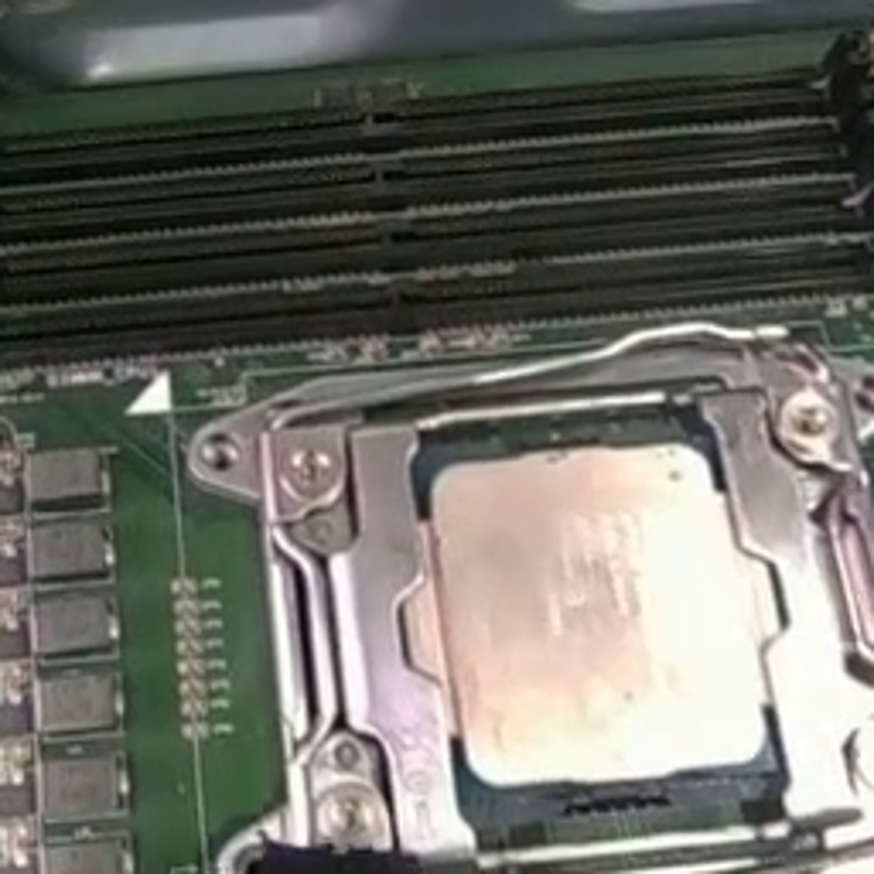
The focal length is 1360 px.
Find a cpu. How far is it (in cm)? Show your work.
Pixel: (599, 599)
Edges: (582, 450), (619, 782)
Size in pixels = √((619 − 582)² + (782 − 450)²) = 334 px
True size ≈ 4.4 cm
Depth = focal length × true size ÷ size in pixels = 1360 × 4.4 ÷ 334 = 17.9 cm
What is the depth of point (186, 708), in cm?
18.3
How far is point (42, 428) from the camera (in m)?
0.20
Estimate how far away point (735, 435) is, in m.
0.19
